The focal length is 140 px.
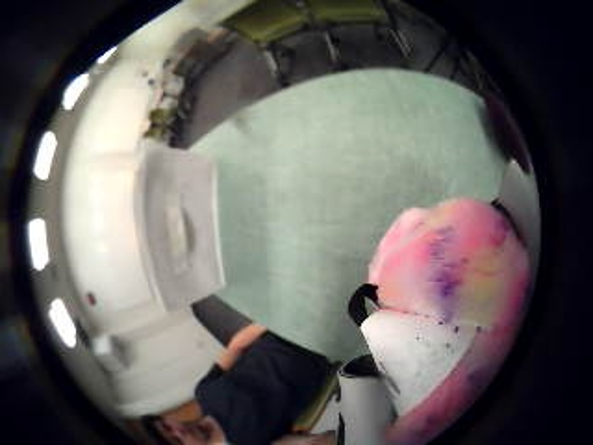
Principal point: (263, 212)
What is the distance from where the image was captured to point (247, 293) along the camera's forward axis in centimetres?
28.0

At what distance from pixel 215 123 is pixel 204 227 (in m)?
1.696

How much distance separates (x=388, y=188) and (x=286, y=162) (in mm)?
137

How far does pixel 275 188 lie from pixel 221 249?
19.5cm

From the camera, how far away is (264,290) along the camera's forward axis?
250mm

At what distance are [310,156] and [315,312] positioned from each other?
23.1 centimetres

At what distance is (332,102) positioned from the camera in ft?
0.482

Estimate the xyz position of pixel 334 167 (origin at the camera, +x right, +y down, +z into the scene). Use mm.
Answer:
(87, -55, 160)

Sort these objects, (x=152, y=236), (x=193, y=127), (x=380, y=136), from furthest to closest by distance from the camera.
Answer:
(x=193, y=127)
(x=152, y=236)
(x=380, y=136)

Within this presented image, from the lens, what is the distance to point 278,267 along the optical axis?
22.5 centimetres

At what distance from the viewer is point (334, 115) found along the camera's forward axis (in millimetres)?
149

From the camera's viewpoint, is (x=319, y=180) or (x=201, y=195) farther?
(x=201, y=195)

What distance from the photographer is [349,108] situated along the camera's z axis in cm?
13.6

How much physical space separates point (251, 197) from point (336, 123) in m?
0.174

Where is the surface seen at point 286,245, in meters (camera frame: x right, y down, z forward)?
(0.034, 0.049, 0.213)

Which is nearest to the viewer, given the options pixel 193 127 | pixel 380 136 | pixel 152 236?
pixel 380 136

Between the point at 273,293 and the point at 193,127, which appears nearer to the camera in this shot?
the point at 273,293

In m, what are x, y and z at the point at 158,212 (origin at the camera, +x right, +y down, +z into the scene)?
(-0.177, -0.001, 0.208)

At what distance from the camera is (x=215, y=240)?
29.4 cm

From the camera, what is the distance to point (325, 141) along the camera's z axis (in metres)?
0.163

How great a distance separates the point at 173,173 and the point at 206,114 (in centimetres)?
200.1

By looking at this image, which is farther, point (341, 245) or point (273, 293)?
point (273, 293)

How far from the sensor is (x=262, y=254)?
0.246 m
